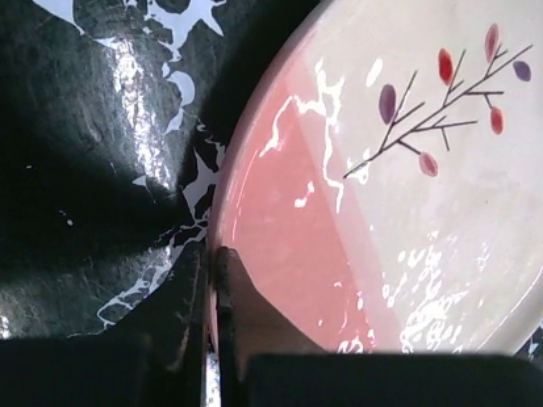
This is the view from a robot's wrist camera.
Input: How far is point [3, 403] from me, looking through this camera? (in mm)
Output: It's roughly 30 mm from the lens.
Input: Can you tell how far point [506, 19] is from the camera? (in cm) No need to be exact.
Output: Point [506, 19] sits about 18 cm away.
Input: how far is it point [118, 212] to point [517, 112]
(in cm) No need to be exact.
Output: I'd say 16 cm.
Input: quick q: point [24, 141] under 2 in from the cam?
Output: no
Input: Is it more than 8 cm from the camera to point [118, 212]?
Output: yes
